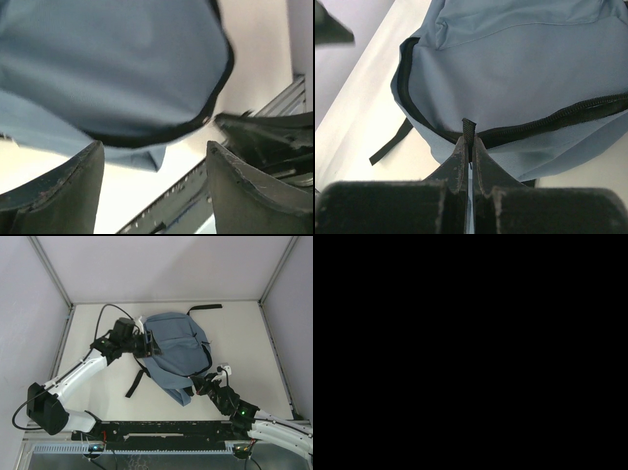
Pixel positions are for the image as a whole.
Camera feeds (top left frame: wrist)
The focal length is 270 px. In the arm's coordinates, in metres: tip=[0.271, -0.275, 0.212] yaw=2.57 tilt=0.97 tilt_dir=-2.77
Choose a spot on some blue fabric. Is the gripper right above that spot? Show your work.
Blue fabric: at (77, 43)
Where the gripper would land: (71, 119)
Gap right in the picture ≈ 0.015 m
Gap up in the picture ≈ 0.067 m
Picture right, in the arm's axes = (cos(yaw), sin(yaw)) = (cos(2.57), sin(2.57)) = (-0.841, 0.541)
Picture up, in the arm's axes = (-sin(yaw), cos(yaw)) = (-0.541, -0.841)
Move = gap right × picture right + gap up × picture up = 0.015 × (-0.841, 0.541) + 0.067 × (-0.541, -0.841) = (-0.049, -0.048) m
New position = tip + move = (0.271, -0.275) + (-0.049, -0.048) = (0.222, -0.323) m
Length of the move = √((-0.049)² + (-0.048)²) = 0.069 m
Lined up (within 0.02 m)? 0.069 ≥ 0.02, so no
